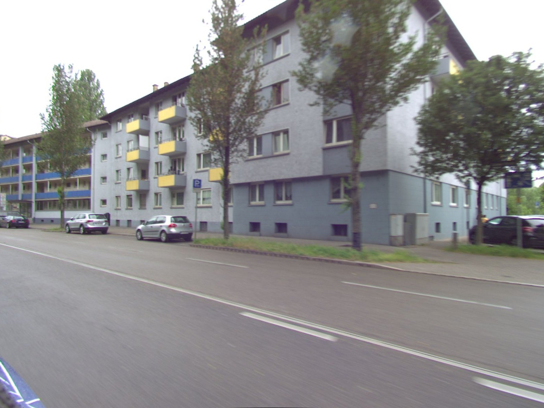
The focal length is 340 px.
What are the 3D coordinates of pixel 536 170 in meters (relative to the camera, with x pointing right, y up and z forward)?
(10.49, 1.31, 13.41)

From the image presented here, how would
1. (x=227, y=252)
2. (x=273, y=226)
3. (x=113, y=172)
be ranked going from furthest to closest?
(x=113, y=172) > (x=273, y=226) > (x=227, y=252)

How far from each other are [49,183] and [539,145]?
174 ft

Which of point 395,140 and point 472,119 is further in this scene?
point 395,140

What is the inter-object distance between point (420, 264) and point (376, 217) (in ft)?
16.4

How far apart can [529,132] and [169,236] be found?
54.4 ft

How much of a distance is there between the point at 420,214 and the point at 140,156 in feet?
79.9

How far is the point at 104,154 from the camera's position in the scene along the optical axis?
40.6 meters

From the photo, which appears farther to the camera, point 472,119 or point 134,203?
point 134,203

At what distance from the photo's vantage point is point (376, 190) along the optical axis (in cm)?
1533

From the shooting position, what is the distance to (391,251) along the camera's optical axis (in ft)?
45.1

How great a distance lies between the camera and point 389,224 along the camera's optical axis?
14.9 metres

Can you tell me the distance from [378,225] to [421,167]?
496 cm

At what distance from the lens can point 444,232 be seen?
20636mm

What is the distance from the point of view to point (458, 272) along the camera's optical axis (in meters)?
9.35

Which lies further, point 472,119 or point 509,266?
point 472,119

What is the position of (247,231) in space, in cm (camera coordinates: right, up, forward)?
(-152, -166, 2106)

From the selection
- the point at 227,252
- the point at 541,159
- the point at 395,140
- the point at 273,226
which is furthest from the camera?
the point at 273,226

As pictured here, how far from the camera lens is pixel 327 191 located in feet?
56.2

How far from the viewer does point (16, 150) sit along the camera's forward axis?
2021 inches

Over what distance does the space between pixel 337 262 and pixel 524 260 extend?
21.3 ft

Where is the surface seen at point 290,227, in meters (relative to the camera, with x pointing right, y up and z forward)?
(1.04, -1.27, 18.64)

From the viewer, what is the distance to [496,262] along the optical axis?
35.4 ft
